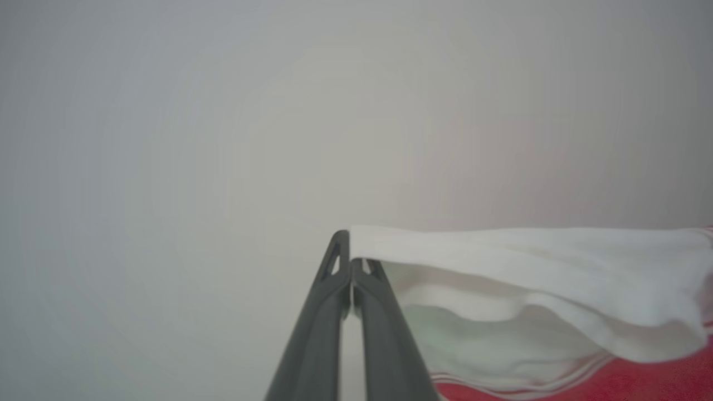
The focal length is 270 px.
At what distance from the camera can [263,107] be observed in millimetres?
339
